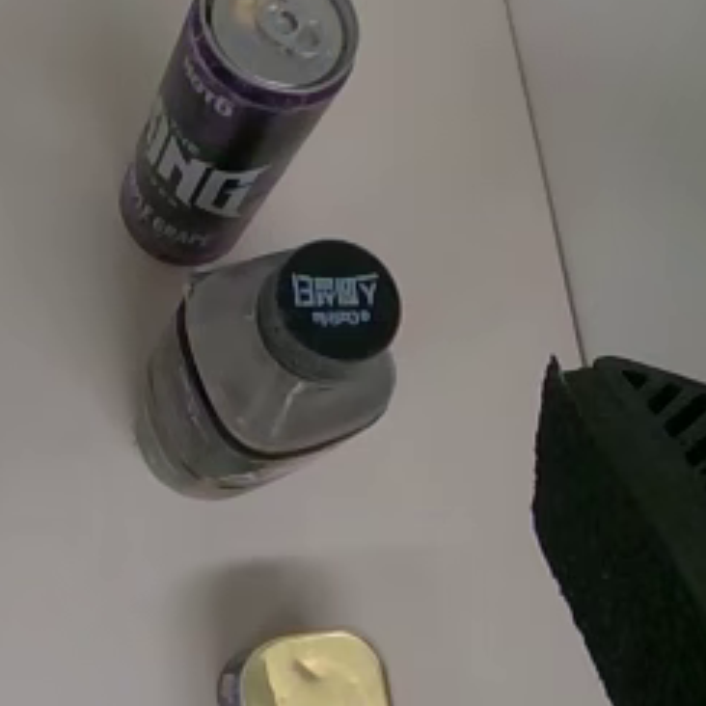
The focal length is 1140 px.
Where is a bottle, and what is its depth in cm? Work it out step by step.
Location: (270, 368)
Edges: (238, 263), (295, 464)
Size in the image = sqrt((295 - 238)^2 + (464 - 263)^2) = 209 px
Physical size: about 6.7 cm
Distance from the camera = focal length * physical size / size in the image = 1140 * 6.7 / 209 = 36.5 cm
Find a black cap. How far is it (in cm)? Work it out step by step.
Location: (334, 293)
Edges: (273, 302), (397, 302)
Size in the image = 397 - 273 = 124 px
Physical size: about 3.8 cm
Distance from the camera = focal length * physical size / size in the image = 1140 * 3.8 / 124 = 34.9 cm
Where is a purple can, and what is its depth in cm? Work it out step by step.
Location: (264, 50)
Edges: (169, 65), (293, 150)
Size in the image = sqrt((293 - 169)^2 + (150 - 65)^2) = 150 px
Physical size: about 5.2 cm
Distance from the camera = focal length * physical size / size in the image = 1140 * 5.2 / 150 = 39.5 cm
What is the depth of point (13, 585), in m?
0.441
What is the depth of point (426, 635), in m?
0.476
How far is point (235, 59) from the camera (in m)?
0.365
